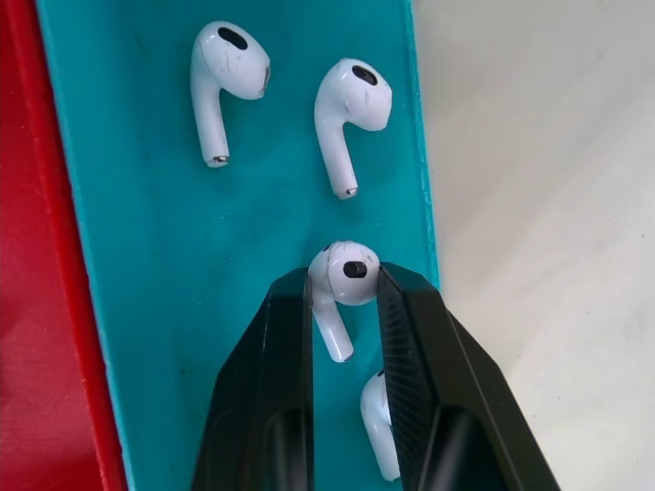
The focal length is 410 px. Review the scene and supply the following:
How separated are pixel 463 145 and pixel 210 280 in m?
0.084

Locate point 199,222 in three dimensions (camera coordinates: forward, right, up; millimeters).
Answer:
(111, -34, 6)

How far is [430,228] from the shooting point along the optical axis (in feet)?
0.400

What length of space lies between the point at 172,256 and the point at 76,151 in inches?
1.52

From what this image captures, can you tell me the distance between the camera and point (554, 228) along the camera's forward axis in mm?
128

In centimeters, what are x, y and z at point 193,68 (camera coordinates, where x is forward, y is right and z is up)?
(9.7, -3.1, 4.3)

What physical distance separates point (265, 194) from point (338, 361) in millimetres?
50

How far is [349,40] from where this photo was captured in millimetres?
110

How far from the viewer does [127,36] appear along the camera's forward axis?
0.322 feet

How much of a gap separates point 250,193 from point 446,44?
7.1 cm

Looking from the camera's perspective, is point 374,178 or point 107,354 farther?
point 374,178

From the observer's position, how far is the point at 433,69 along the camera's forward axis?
11.6 centimetres

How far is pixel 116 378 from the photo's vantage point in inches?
3.24

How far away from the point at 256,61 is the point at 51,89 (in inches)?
1.66

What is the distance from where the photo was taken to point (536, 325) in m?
0.132

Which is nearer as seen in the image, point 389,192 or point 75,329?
point 75,329

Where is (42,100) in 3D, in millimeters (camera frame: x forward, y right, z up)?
(75, -52, 27)

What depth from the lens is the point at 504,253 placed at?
127 millimetres

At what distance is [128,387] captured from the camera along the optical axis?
8.6cm

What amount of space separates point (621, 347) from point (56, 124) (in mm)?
176

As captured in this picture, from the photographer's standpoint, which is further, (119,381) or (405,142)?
(405,142)
